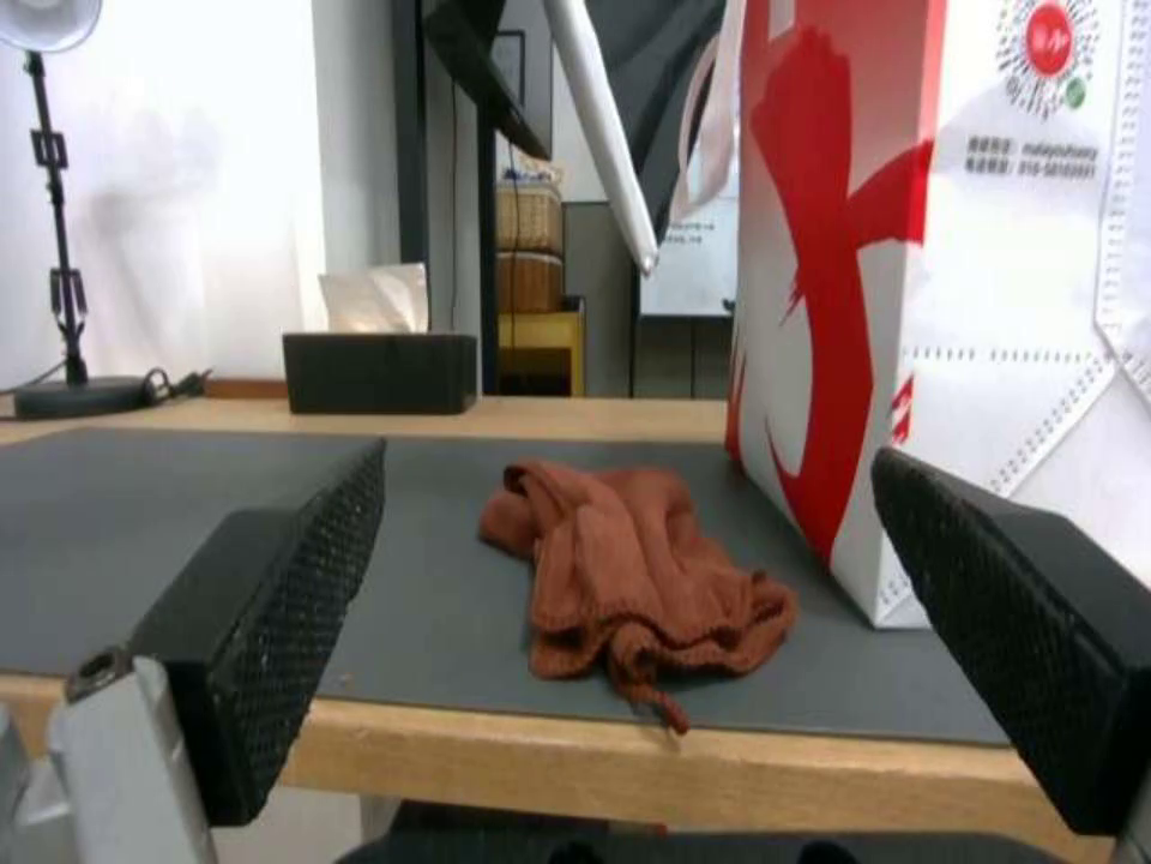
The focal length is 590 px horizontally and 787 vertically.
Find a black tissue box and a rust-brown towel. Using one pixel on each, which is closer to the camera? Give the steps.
Black tissue box: pixel (342, 373), depth: about 77.8 cm
Rust-brown towel: pixel (633, 586), depth: about 25.5 cm
Comparison: 25.5 < 77.8
Closer to the camera: rust-brown towel
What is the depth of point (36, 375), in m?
1.038
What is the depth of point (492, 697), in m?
0.247
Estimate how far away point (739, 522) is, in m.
0.418
